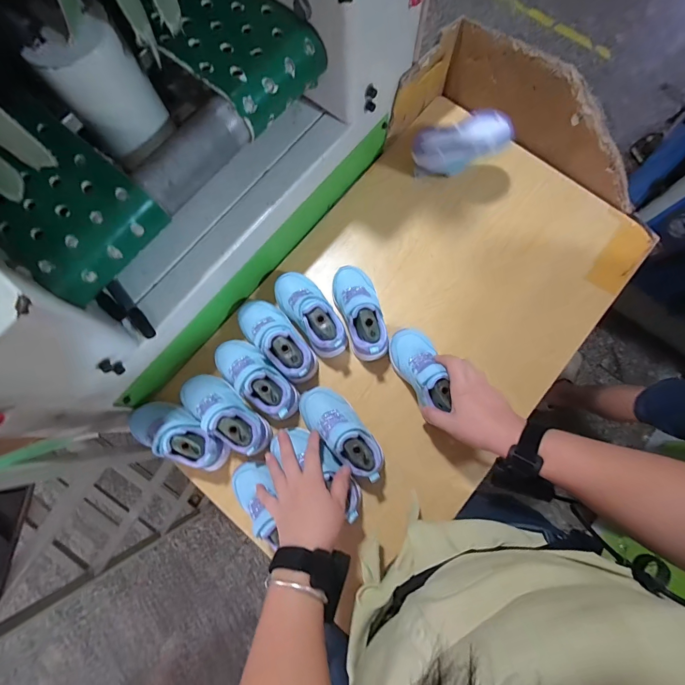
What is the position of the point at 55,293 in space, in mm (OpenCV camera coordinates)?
(-295, -51, 373)

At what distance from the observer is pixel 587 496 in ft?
1.228

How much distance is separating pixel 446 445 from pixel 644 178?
1.264m

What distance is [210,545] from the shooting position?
126.2cm

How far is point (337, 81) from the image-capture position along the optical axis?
47.6 cm

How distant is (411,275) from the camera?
2.058 feet

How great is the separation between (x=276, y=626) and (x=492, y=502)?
344mm

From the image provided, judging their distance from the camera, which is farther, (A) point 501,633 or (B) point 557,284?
(B) point 557,284

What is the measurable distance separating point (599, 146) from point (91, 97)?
0.713m

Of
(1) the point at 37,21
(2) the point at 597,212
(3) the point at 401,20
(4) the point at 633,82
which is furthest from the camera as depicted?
(4) the point at 633,82

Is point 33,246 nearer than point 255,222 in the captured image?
Yes

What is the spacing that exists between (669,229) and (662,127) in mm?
993

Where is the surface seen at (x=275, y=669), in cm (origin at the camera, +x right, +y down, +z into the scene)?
(-6.0, 29.2, 32.4)

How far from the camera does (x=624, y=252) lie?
61.5cm

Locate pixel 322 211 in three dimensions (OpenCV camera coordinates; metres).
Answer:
(-0.035, -0.232, 0.641)

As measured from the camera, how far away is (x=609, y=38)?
5.406ft

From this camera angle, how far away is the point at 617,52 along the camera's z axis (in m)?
1.469

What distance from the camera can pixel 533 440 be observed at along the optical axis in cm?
41.3

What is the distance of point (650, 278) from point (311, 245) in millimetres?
1136

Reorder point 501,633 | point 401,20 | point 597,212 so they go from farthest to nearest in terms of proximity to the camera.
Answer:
1. point 597,212
2. point 401,20
3. point 501,633

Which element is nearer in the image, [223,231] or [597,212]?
[223,231]

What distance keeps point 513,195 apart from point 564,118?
0.430ft

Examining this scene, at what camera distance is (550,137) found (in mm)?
619
